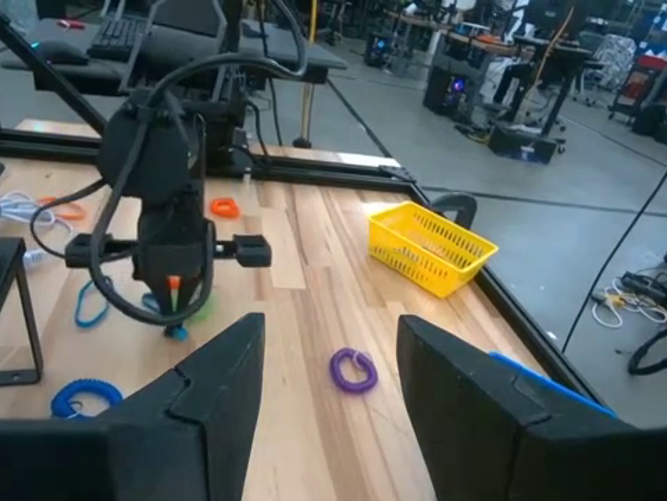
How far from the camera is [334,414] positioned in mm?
402

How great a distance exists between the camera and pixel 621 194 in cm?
398.7

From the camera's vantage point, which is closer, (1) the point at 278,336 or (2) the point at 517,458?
(2) the point at 517,458

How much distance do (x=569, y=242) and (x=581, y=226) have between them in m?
0.359

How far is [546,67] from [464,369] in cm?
455.7

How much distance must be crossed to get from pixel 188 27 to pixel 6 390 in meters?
0.333

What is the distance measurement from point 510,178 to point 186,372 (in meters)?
3.968

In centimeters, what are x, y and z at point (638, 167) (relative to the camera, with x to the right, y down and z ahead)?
(305.3, -83.0, 476.9)

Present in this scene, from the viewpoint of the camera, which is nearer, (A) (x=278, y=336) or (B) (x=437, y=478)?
(B) (x=437, y=478)

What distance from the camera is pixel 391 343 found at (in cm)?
50.1

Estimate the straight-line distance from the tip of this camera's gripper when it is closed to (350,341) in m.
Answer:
0.387

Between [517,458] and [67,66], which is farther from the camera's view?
[67,66]

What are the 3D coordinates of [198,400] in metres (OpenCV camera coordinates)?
(-0.019, 0.021, 0.062)

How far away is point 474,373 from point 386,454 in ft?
1.119

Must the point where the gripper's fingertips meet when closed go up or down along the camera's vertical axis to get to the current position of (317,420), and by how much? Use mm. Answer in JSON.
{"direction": "down", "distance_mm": 130}

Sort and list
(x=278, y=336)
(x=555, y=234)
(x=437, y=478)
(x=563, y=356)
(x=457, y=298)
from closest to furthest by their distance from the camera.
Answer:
(x=437, y=478) < (x=278, y=336) < (x=563, y=356) < (x=457, y=298) < (x=555, y=234)

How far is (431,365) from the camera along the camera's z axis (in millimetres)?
88

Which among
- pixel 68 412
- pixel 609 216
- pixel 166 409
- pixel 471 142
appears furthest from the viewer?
pixel 471 142

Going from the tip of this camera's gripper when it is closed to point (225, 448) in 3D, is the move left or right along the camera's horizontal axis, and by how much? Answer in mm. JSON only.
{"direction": "left", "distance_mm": 19}

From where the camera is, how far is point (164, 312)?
0.412 meters

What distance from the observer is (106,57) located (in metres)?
1.013

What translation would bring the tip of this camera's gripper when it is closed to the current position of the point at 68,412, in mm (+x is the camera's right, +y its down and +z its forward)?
(-209, 108, 226)

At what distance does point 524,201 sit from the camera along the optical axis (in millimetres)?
3371

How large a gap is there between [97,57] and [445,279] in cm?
94.3

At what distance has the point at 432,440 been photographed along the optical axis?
9.0cm

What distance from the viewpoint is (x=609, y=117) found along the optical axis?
232.89 inches

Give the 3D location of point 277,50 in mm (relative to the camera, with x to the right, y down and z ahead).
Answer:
(-141, -494, 1108)
